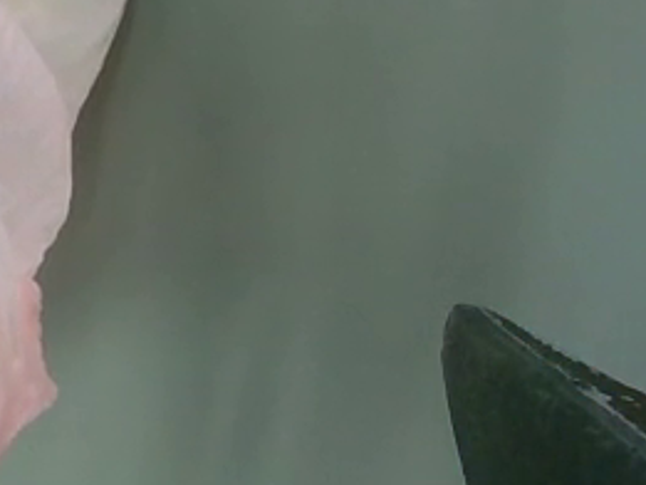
distance from camera to the spot at (x=186, y=431)	313 millimetres
depth reading for the spot at (x=112, y=30)	324 millimetres
the spot at (x=389, y=397) depth value	304 millimetres
the spot at (x=332, y=327) camera distance	310 millimetres
est. distance the spot at (x=389, y=397) to the spot at (x=112, y=30)	151 millimetres
